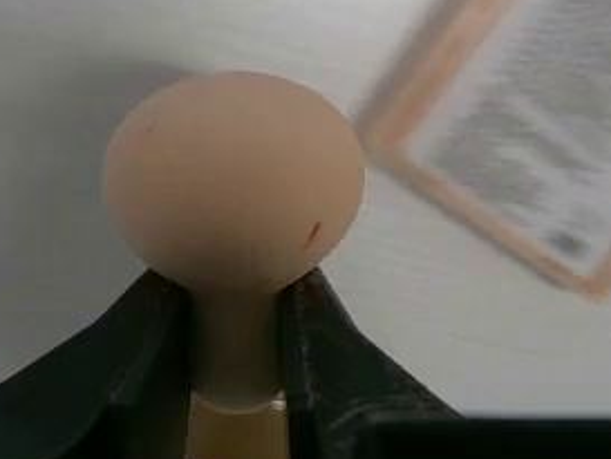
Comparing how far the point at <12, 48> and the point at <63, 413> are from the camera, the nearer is the point at <63, 413>.
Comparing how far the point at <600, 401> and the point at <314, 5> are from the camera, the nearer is the point at <314, 5>.
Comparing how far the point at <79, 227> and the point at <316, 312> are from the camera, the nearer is the point at <316, 312>.
